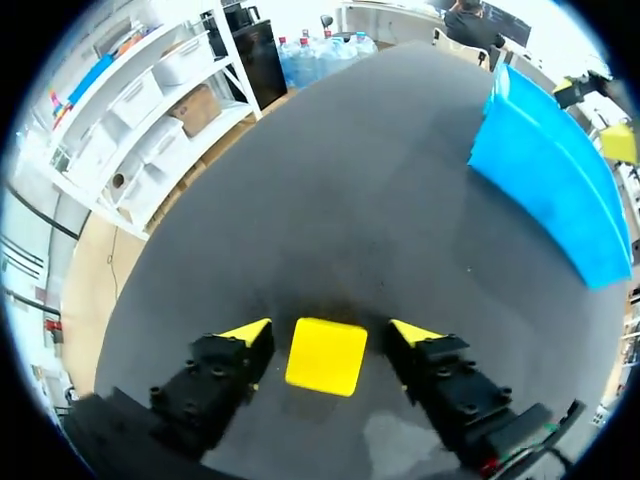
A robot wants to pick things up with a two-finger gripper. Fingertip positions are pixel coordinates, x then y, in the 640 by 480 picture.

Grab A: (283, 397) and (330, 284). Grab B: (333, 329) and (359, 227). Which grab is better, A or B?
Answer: A

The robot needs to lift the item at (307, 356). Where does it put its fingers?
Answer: [[280, 339], [378, 358]]

